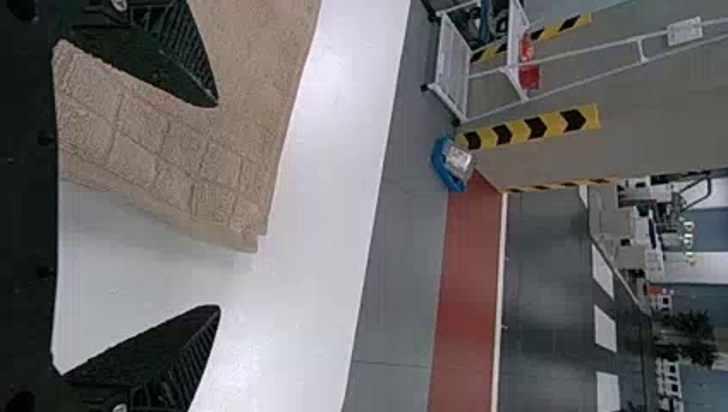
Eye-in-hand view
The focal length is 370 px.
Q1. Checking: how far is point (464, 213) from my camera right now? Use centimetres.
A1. about 241.7 centimetres

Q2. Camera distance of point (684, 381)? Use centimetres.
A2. about 1050.3 centimetres

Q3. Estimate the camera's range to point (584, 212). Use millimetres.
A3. about 5643 millimetres

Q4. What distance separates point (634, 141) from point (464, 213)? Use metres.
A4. about 1.001 metres

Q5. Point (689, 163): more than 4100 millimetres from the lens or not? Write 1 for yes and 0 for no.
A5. 0

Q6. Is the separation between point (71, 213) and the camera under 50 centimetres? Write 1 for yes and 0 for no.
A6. 1

